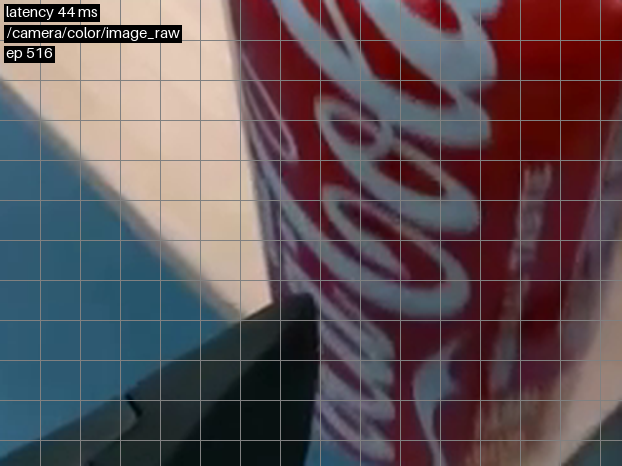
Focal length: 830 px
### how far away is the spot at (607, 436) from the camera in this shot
137 millimeters.

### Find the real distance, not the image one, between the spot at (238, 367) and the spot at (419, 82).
35 millimeters.

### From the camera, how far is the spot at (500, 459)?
161 millimeters.

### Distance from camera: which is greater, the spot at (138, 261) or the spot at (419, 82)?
The spot at (138, 261).

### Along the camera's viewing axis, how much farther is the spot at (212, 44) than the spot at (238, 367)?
183 millimeters.

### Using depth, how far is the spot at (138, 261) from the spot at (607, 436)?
293 millimeters.

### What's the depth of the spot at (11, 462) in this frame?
71 millimeters.

